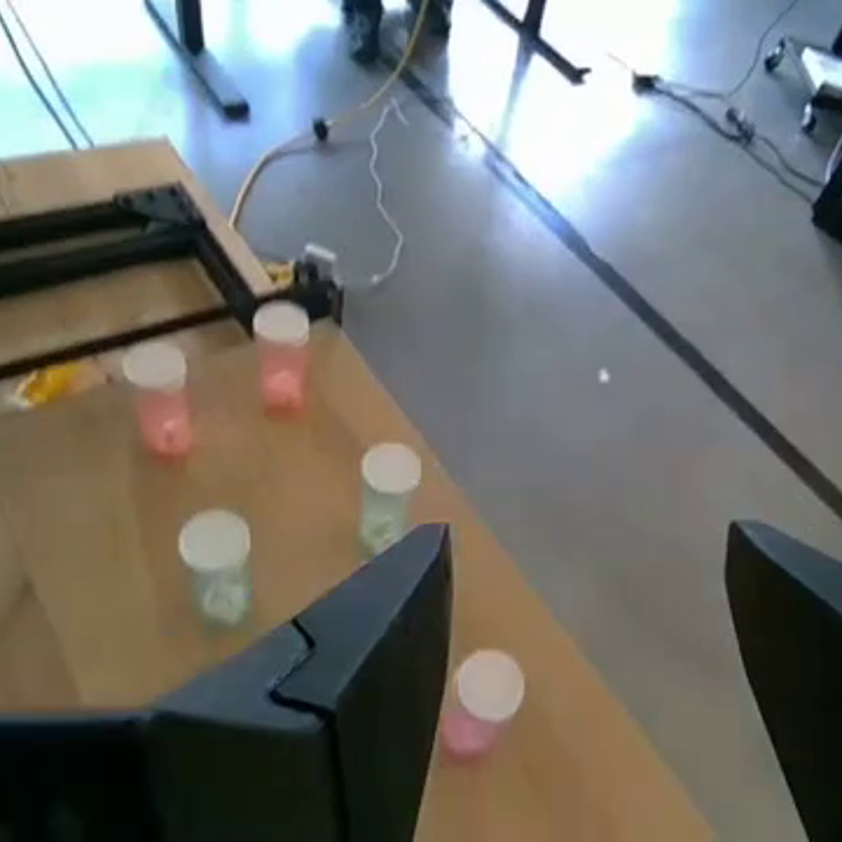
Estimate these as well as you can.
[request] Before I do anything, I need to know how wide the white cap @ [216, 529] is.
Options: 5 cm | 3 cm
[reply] 3 cm
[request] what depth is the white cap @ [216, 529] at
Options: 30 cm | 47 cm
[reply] 30 cm
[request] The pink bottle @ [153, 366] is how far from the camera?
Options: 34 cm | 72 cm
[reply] 34 cm
